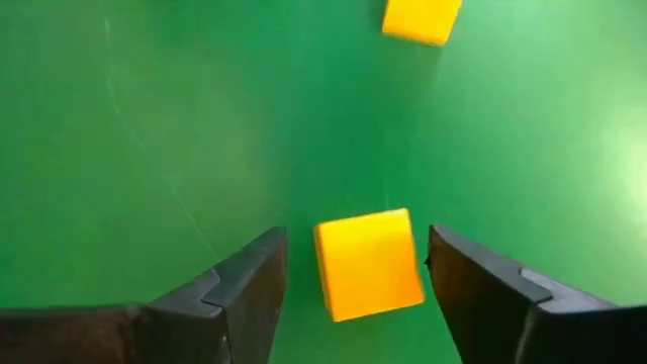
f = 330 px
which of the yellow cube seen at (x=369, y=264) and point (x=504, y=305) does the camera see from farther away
The yellow cube seen at (x=369, y=264)
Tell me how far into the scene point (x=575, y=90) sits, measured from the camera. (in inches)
6.0 inches
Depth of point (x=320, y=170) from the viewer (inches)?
5.2 inches
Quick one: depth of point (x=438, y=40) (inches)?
5.7 inches
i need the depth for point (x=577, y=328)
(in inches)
1.9 inches
